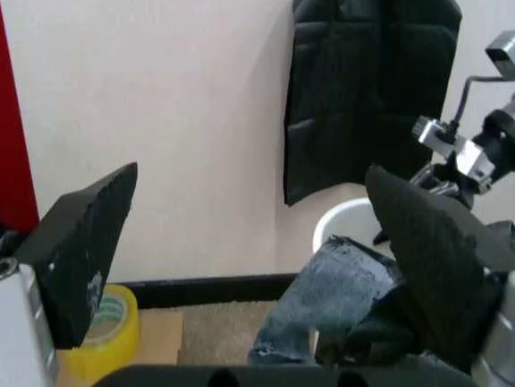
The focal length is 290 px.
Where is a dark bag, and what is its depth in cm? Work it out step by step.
Pixel: (376, 19)
Endpoints: (291, 76), (446, 87)
Size in the image = √((446 − 291)² + (87 − 76)²) = 155 px
Actual size ≈ 27.5 cm
Depth = focal length × actual size / size in the image = 290 × 27.5 / 155 = 51.5 cm
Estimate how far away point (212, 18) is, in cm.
50.0
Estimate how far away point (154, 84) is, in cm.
52.2
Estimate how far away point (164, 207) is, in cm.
58.7
